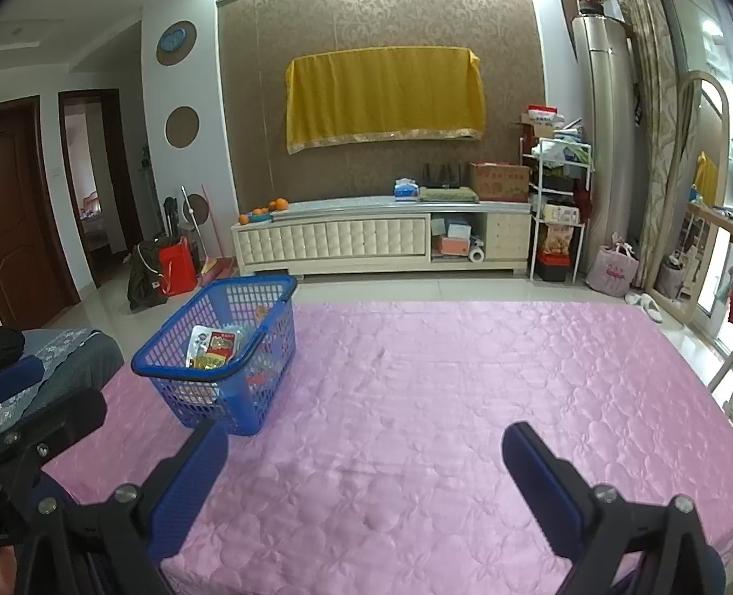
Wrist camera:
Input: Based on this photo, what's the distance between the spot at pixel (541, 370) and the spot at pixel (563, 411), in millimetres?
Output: Roughly 86 mm
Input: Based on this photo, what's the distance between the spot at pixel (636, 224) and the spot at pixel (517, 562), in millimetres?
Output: Roughly 2044 mm
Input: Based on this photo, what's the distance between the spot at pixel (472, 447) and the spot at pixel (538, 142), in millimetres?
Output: Roughly 1692 mm
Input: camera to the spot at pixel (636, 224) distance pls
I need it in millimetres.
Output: Roughly 1444 mm
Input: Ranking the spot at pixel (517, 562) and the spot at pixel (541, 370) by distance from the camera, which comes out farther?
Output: The spot at pixel (541, 370)
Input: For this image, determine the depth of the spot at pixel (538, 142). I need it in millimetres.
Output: Roughly 1444 mm
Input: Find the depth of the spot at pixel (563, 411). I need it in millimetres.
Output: Roughly 364 mm
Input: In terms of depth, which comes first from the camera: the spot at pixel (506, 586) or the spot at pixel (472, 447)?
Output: The spot at pixel (506, 586)
